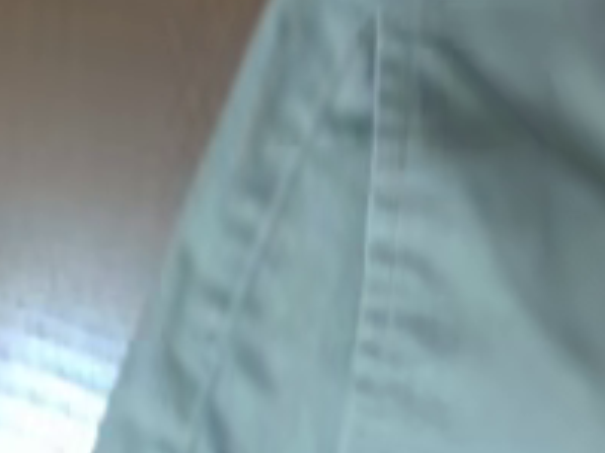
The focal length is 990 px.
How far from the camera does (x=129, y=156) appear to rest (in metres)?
0.226

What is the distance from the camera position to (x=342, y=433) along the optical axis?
23.0 centimetres

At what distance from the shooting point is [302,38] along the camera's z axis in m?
0.220

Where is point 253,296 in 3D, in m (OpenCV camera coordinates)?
(-0.012, 0.016, 0.228)

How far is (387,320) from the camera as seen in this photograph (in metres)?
0.226

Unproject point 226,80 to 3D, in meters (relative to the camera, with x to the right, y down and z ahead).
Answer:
(-0.018, -0.032, 0.222)

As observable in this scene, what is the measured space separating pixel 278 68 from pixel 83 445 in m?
0.101

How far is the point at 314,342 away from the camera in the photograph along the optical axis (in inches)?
8.98

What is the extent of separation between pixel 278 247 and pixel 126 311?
0.039 m

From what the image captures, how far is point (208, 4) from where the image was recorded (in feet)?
0.723

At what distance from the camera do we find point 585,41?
0.708 feet

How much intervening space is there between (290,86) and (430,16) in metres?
0.032

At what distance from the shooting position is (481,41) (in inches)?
8.55

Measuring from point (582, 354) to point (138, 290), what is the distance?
99mm

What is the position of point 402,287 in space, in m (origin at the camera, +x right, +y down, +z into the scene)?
(0.021, 0.014, 0.225)

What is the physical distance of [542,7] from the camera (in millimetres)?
215

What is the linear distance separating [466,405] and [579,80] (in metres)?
0.074
